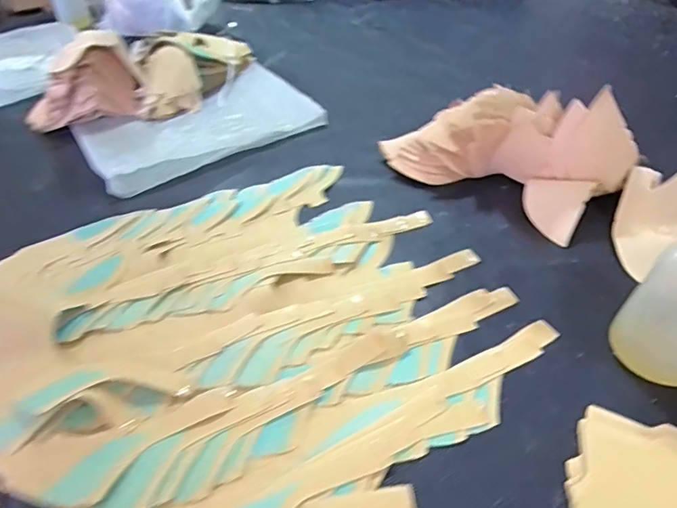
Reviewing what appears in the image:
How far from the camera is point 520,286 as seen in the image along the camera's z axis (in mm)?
420

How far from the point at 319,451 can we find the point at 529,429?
0.465ft

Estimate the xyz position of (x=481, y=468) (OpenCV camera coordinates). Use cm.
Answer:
(9.1, 13.7, 30.8)

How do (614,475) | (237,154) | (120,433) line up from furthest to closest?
(237,154) → (120,433) → (614,475)

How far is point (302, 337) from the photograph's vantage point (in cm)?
38.1

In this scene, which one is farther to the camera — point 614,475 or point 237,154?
point 237,154

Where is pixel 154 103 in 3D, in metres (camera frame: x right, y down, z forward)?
(-0.259, -0.212, 0.678)

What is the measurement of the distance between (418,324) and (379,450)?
0.111m

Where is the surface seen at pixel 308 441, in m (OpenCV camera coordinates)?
(-0.020, 0.126, 0.323)

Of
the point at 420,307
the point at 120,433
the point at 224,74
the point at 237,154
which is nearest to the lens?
the point at 120,433

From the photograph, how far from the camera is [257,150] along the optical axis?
0.615 metres

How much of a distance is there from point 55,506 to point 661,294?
418 mm

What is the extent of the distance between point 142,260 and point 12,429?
0.174 m

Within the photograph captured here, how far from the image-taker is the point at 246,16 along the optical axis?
0.983 metres

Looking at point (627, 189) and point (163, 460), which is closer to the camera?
point (163, 460)

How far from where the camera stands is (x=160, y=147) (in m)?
0.608

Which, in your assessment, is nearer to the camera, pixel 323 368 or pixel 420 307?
pixel 323 368

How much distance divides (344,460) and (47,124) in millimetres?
630

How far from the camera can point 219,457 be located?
31.7 cm

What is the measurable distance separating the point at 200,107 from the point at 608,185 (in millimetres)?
539

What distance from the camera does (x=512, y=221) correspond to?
486mm

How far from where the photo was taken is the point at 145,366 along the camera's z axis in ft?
1.203

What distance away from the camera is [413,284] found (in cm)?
42.7
